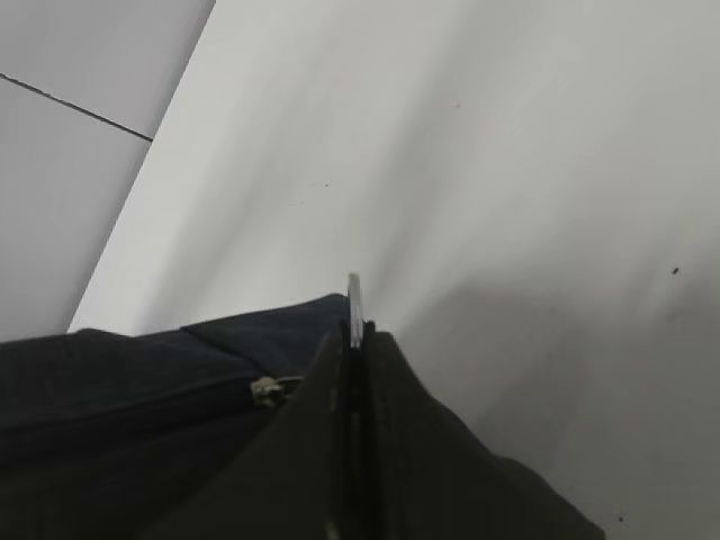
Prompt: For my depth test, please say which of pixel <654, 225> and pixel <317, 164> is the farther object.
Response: pixel <317, 164>

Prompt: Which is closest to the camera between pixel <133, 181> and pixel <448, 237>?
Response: pixel <448, 237>

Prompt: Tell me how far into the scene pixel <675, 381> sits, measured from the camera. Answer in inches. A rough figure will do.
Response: 7 in

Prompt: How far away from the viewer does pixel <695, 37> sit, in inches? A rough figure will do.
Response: 8 in

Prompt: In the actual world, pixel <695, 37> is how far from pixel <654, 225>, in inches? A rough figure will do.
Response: 3 in

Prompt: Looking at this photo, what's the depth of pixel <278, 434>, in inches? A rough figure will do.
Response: 3 in

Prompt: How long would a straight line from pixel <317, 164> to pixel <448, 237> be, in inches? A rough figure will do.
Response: 6 in

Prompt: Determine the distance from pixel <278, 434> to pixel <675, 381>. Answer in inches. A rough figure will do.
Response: 6 in

